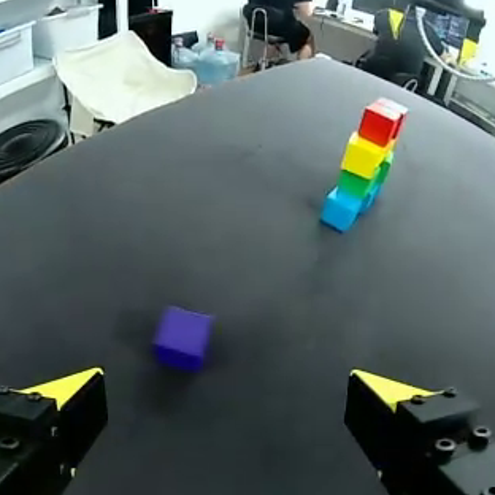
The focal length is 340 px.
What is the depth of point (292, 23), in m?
1.96
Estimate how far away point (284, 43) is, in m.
2.19
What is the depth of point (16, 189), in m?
0.34
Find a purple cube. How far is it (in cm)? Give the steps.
Pixel: (181, 338)
Opposite edges: (156, 333), (207, 345)
Span in pixels = √((207 − 156)² + (345 − 333)²) = 52 px
Actual span ≈ 3.3 cm
Distance from the camera = focal length × actual span / span in pixels = 340 × 3.3 / 52 = 21.6 cm
